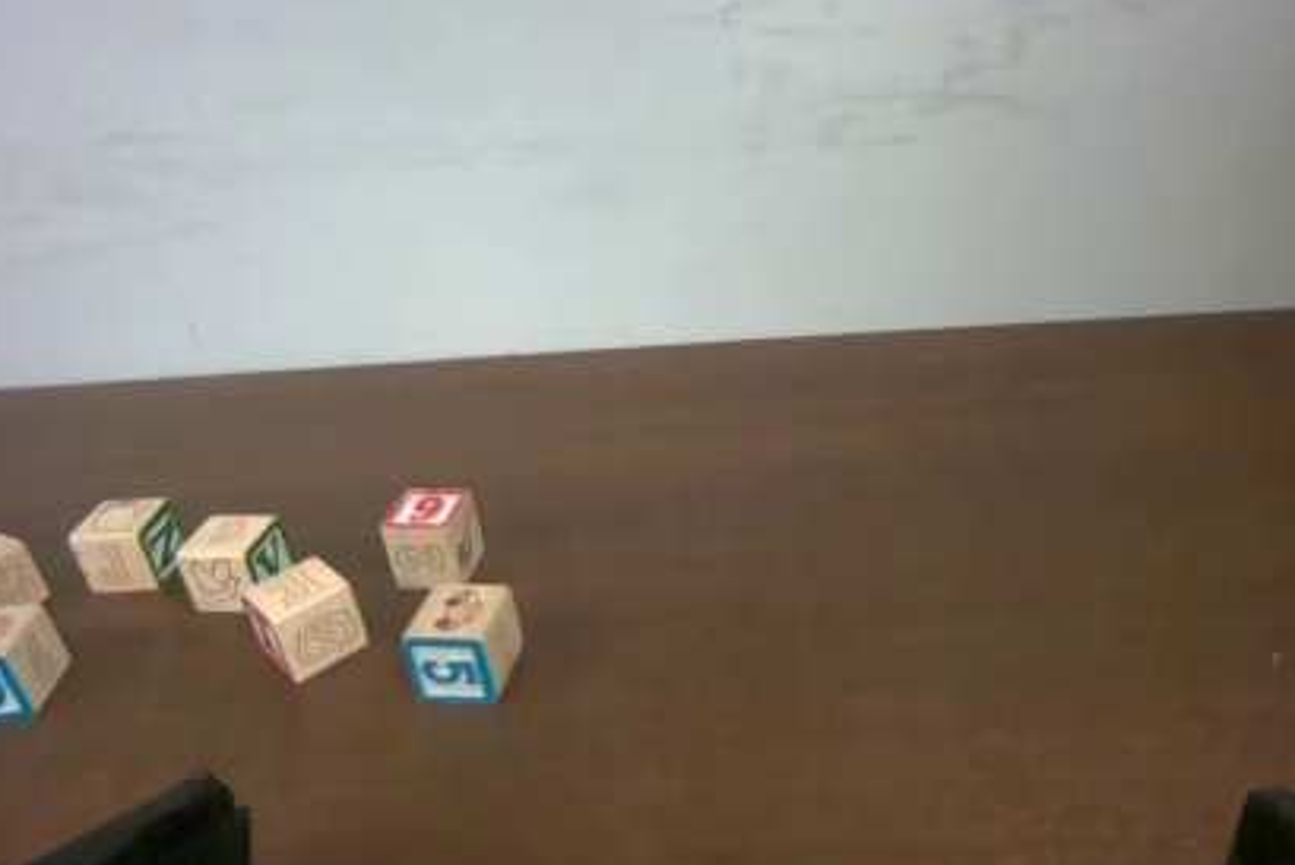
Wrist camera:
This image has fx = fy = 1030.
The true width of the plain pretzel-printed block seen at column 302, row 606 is 3.7 cm.
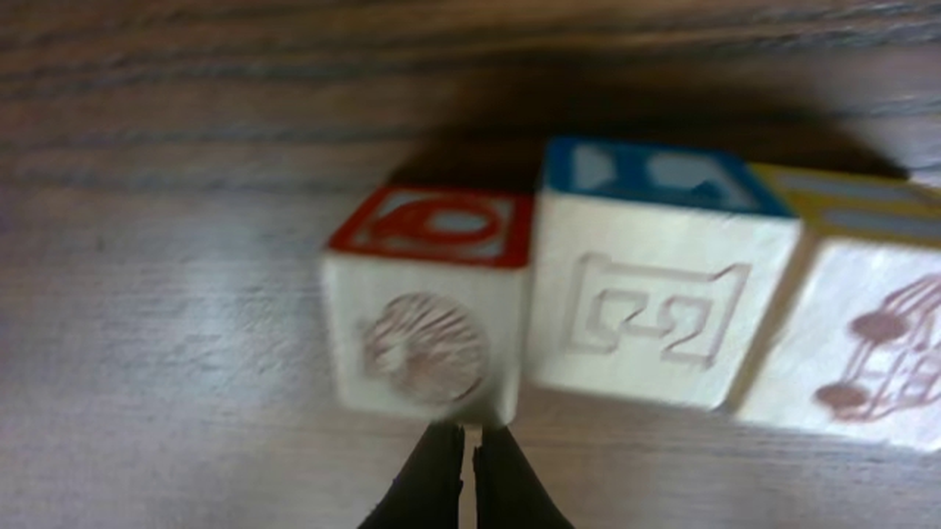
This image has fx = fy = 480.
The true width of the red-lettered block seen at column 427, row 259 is 2.9 cm.
